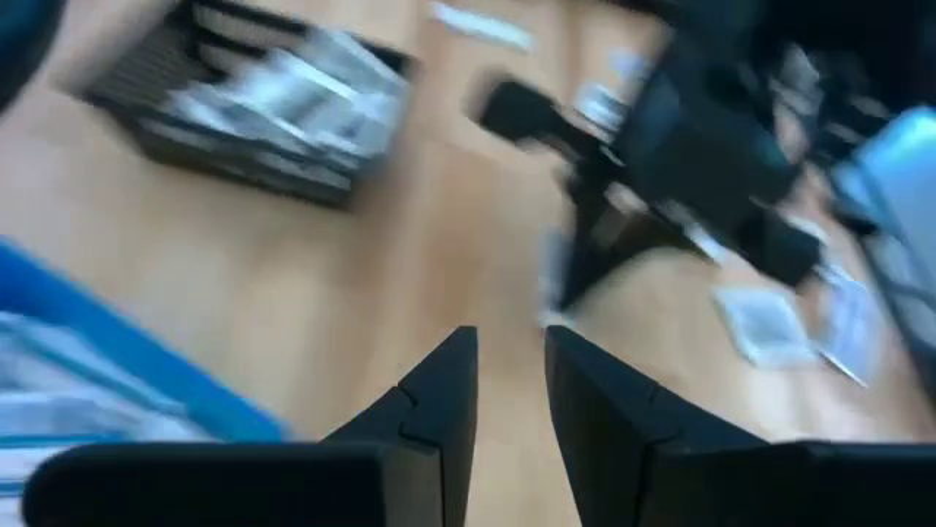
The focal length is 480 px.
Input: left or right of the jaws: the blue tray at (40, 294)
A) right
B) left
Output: B
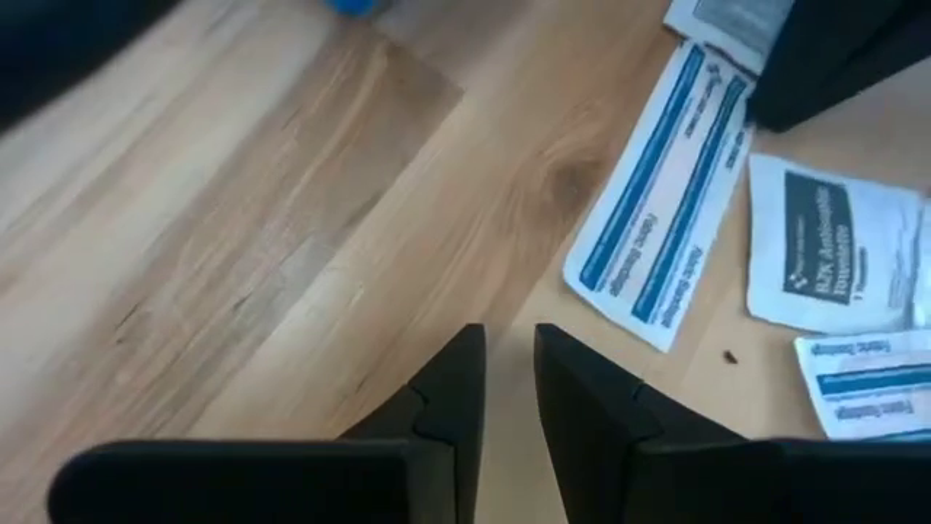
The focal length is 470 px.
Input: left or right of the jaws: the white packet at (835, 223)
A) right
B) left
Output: A
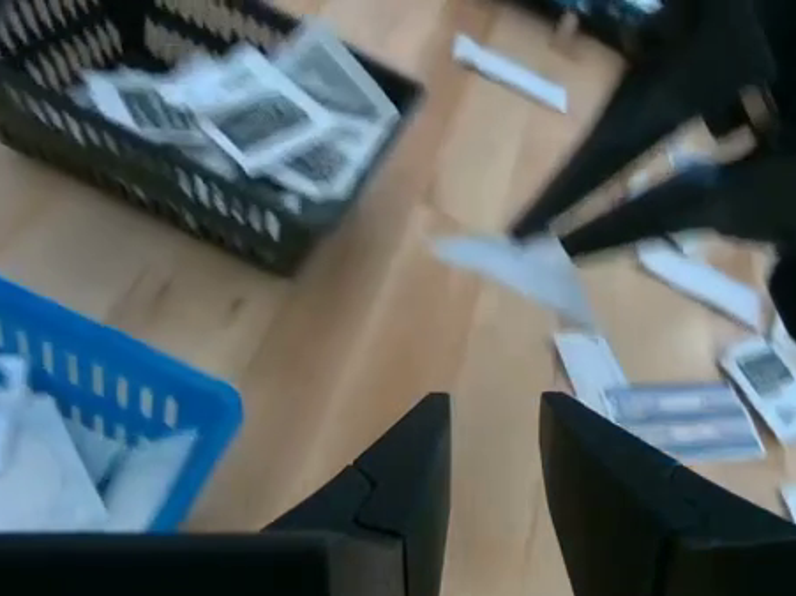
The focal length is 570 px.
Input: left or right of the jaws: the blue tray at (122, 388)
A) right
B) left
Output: B
